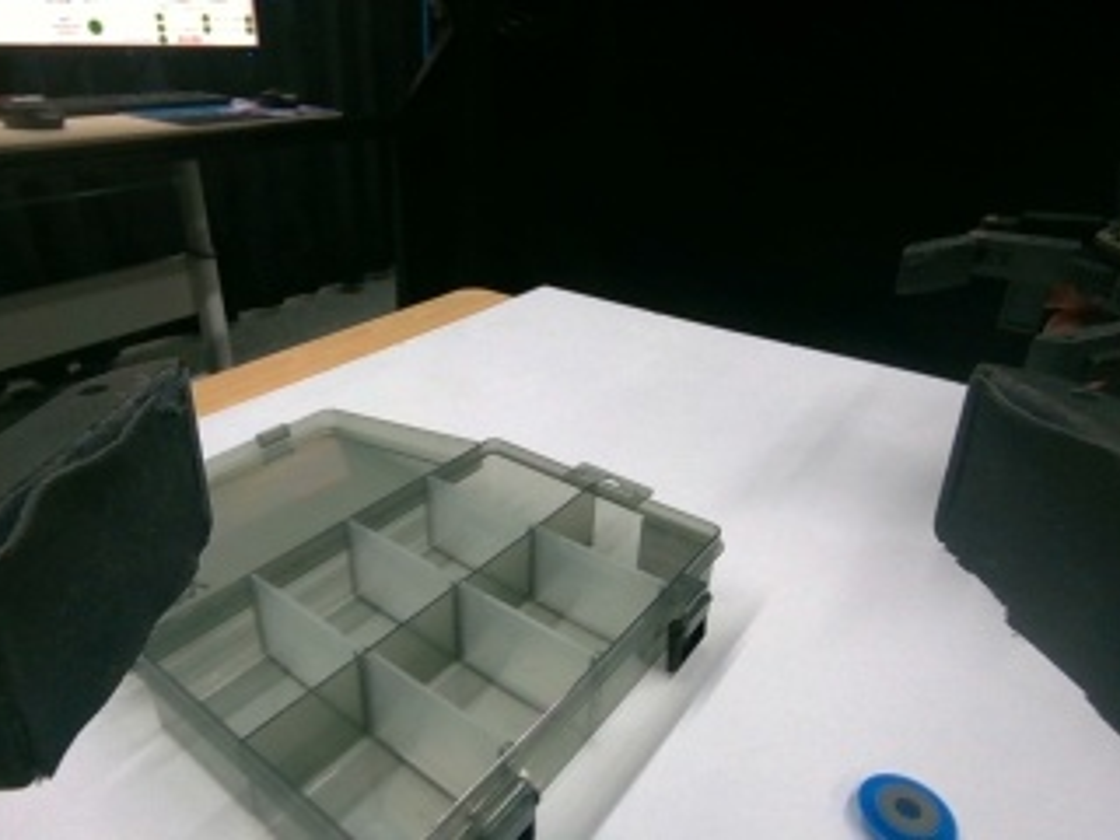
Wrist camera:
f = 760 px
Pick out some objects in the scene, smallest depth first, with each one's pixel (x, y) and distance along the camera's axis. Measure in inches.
clear plastic compartment box: [383, 628]; 12.7 in
black computer mouse: [40, 117]; 51.0 in

